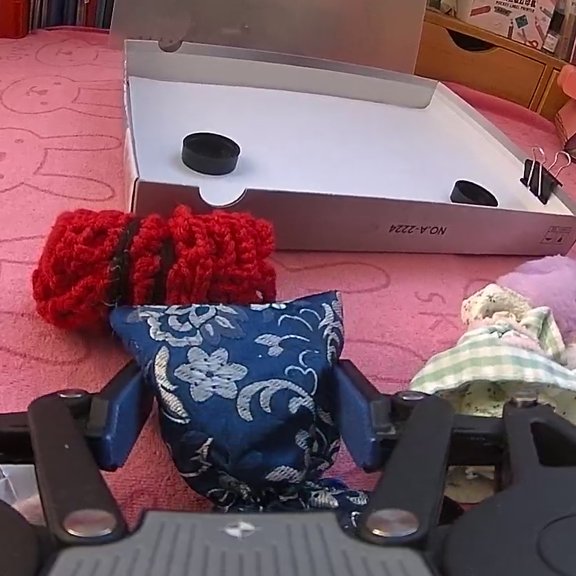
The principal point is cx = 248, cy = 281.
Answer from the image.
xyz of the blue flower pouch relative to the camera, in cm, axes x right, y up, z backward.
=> 0.0, -3.3, -13.2
